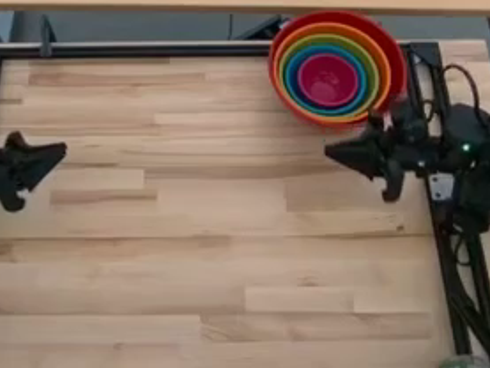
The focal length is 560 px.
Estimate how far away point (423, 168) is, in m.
0.839
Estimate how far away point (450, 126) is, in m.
0.768
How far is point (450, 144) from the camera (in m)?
0.784
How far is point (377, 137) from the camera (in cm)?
86.5
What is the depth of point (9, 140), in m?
0.915
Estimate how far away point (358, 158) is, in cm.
85.0
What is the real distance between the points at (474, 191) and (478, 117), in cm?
20.2
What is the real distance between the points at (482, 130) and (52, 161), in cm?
61.4
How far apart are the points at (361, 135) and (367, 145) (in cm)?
3.5
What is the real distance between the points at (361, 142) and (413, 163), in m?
0.081
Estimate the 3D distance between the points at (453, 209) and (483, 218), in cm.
4.7
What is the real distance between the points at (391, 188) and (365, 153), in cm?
7.5
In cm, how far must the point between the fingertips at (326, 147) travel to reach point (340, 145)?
2.3
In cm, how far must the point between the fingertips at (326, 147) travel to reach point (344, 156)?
3.0
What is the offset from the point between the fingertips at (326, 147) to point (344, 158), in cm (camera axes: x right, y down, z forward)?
2.4, 1.6, -1.3
